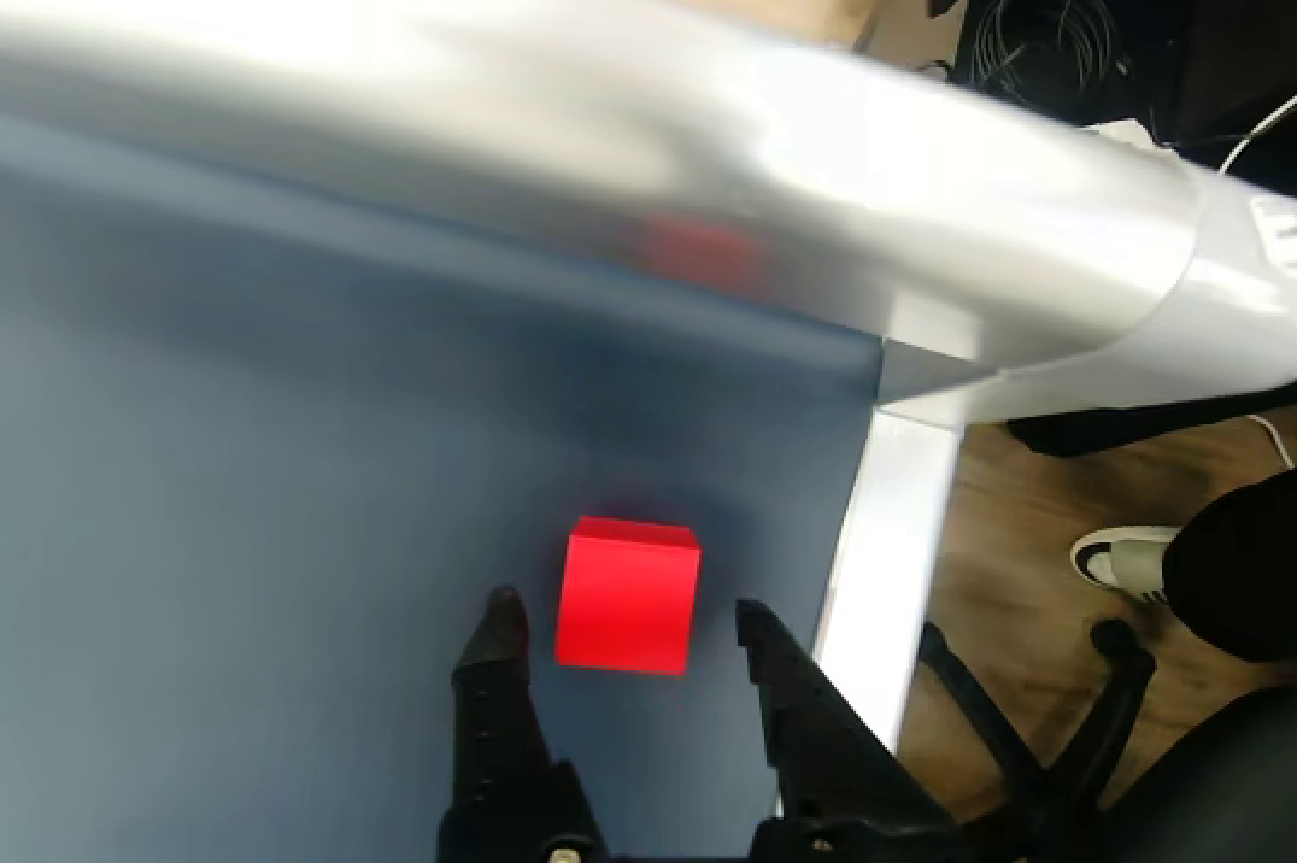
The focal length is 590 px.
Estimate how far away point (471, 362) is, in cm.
18.8
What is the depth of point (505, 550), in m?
0.19
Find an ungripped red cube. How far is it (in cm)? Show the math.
Pixel: (630, 596)
Endpoints: (560, 588), (692, 603)
Size in the image = sqrt((692 - 560)**2 + (603 - 588)**2) = 133 px
True size ~ 3.3 cm
Distance = focal length * true size / size in the image = 590 * 3.3 / 133 = 14.6 cm
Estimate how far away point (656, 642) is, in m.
0.15
